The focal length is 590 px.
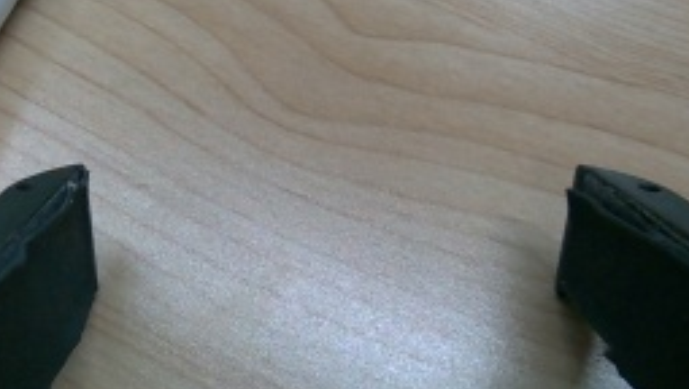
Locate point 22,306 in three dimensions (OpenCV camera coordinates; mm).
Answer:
(-37, 13, 64)

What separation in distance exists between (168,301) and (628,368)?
0.228ft

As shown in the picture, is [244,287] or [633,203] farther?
[244,287]

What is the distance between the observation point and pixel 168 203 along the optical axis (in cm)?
10.9

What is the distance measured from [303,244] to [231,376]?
0.026 meters

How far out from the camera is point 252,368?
0.098 m

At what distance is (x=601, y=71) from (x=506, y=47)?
0.066 ft

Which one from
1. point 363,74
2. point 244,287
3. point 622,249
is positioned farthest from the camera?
point 363,74

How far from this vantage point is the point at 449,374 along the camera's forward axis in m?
0.101

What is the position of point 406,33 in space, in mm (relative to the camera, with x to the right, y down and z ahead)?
(13, -36, 131)

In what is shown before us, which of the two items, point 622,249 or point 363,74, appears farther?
point 363,74

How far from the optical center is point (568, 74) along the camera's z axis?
130mm

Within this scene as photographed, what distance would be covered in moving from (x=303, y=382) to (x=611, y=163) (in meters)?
0.074

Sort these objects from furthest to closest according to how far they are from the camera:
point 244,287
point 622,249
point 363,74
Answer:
1. point 363,74
2. point 244,287
3. point 622,249

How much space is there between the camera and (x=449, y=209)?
4.48 inches

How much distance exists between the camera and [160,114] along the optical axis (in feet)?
0.382

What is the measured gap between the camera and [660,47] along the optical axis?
0.136 meters

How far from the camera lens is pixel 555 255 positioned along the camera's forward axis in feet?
0.368

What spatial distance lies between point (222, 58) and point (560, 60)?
2.88 inches

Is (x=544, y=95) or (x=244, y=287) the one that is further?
(x=544, y=95)

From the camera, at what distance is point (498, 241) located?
11.2cm

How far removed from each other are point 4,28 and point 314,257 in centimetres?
8.7

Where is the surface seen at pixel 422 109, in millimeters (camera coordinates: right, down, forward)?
(16, -18, 123)
